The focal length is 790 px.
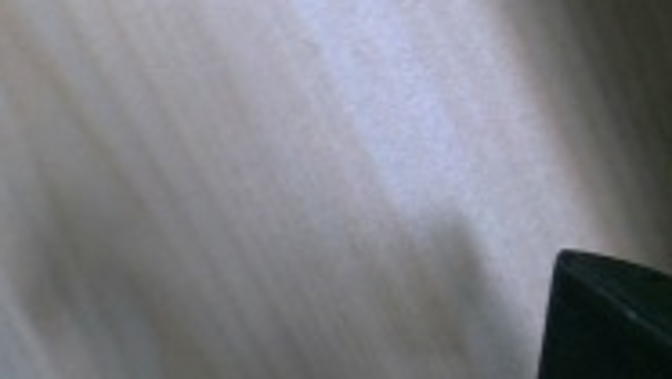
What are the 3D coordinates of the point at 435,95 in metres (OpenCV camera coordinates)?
(0.014, -0.014, 0.122)

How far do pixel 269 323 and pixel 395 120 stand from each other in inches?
1.41

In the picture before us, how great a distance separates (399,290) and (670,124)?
4.6 centimetres

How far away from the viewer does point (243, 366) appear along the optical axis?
0.121 m

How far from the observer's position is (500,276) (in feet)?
0.413

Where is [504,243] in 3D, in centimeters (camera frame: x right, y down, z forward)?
(2.5, 0.8, 12.6)

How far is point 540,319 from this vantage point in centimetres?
12.8

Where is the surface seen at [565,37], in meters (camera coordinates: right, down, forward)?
(0.032, -0.022, 0.124)

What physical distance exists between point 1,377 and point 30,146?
37 millimetres

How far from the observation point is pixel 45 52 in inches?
4.38

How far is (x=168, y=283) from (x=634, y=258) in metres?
0.071

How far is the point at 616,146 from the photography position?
4.98 inches

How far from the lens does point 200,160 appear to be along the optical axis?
0.117 meters

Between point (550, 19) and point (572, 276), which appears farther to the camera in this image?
point (550, 19)

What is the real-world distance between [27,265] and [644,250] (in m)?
0.094

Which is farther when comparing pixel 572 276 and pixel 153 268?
pixel 153 268

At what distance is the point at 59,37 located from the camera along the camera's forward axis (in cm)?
11.1

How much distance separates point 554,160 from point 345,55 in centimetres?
3.5

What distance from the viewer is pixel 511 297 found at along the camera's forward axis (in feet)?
0.415

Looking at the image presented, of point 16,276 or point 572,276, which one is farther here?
point 16,276

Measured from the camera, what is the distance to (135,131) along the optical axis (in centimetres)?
11.5
